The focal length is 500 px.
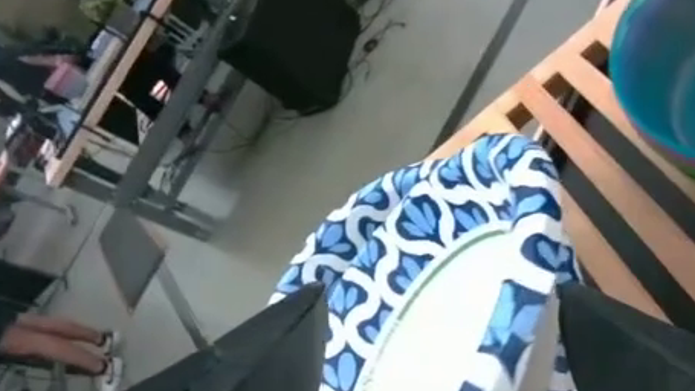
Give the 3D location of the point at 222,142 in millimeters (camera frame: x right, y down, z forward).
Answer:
(-815, -344, 3385)

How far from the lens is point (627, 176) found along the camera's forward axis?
8.63 inches

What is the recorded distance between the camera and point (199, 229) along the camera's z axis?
310.5 cm

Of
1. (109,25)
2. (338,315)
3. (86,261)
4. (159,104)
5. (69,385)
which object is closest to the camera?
(338,315)

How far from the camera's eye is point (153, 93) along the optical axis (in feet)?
9.16

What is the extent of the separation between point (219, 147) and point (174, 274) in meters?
0.86

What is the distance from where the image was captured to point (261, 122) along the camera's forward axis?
314.2cm

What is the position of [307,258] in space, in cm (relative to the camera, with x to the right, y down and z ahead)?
(-2.2, 3.6, 28.4)

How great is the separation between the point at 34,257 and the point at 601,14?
16.474 feet

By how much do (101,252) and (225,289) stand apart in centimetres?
218.0

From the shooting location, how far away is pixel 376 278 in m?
0.27

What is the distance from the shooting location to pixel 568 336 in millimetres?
93

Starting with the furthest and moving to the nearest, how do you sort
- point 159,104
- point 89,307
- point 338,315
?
point 89,307 > point 159,104 > point 338,315

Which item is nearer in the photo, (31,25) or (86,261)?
(31,25)

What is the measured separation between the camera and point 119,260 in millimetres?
3915

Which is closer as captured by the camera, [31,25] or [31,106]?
[31,25]

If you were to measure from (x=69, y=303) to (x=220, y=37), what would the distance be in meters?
2.95

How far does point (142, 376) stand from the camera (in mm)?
2884

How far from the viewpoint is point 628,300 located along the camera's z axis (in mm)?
195

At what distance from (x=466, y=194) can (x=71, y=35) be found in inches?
113.47

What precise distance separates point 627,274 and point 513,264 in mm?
85

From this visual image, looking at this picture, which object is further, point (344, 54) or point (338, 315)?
point (344, 54)

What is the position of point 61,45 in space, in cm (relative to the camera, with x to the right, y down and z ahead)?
(-140.6, -74.3, 263.1)
